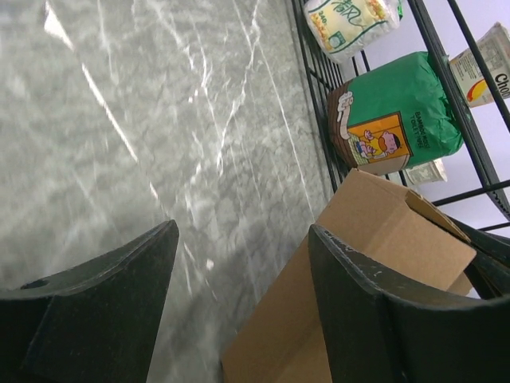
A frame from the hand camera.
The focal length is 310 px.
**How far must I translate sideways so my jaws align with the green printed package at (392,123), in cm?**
Probably 14 centimetres right.

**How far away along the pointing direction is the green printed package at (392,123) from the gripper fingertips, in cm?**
I'd say 17 centimetres.

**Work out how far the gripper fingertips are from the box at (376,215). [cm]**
Roughly 6 centimetres.

